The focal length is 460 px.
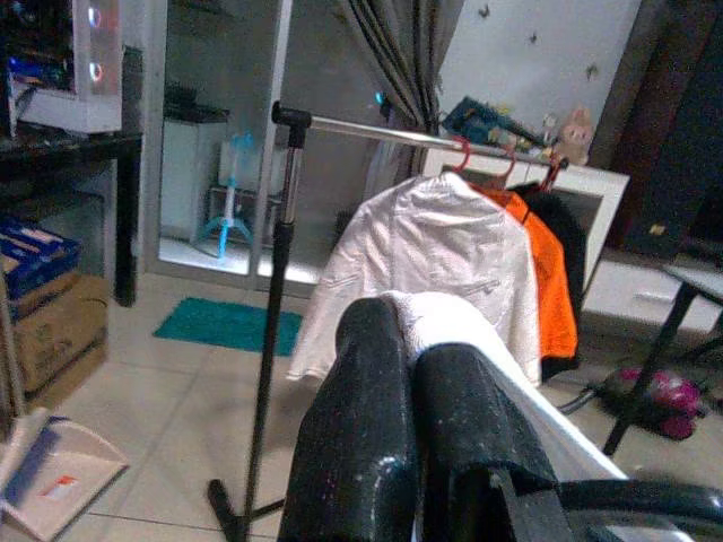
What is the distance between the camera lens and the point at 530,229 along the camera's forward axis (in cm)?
91.7

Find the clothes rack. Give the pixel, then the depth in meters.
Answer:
(371, 131), 0.742 meters

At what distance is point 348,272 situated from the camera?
924 millimetres

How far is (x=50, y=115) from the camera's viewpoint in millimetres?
1234

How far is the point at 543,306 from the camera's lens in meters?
0.908

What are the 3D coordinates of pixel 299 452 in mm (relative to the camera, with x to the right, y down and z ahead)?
(-9, 25, 63)

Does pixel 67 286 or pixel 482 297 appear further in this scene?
pixel 67 286

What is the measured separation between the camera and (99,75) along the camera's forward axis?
4.198 feet

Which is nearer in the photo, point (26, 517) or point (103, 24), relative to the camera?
point (26, 517)

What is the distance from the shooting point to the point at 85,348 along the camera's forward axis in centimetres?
128.6

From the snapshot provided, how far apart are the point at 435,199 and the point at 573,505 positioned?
2.715 feet

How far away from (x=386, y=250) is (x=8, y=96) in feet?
3.192

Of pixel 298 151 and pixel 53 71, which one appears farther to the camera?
pixel 53 71

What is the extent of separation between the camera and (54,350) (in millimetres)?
1145

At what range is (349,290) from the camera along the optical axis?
3.051ft

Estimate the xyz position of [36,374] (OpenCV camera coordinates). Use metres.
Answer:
(-0.799, 0.250, 1.090)

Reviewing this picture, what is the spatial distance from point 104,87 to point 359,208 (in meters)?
0.912

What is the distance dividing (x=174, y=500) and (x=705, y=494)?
119.0 cm
